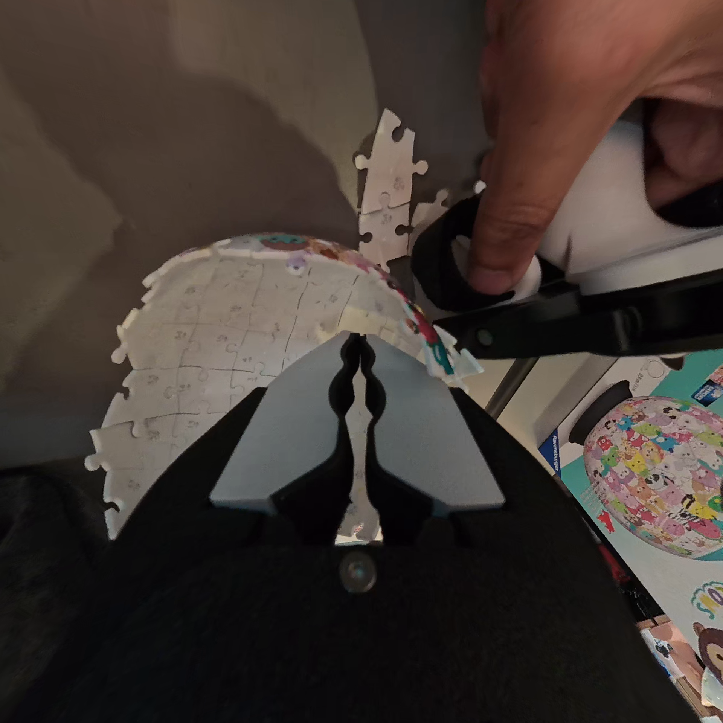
Prompt: How far is the spot at pixel column 446, row 373 located from the spot at pixel column 289, row 52? (in cm)
Response: 13.0

Prompt: What is the depth value of the spot at pixel column 435, row 99? (in cm)
Response: 13.0

Prompt: how far away is the spot at pixel column 186, row 59 from the camera in this shot
(in cm)
Response: 10.8

Prompt: The spot at pixel column 435, row 99 and the spot at pixel column 132, row 107: distance? (in cm)
Response: 11.9

Prompt: Is the spot at pixel column 132, row 107 more remote from the camera than the spot at pixel column 562, row 517? (yes/no)
Response: yes

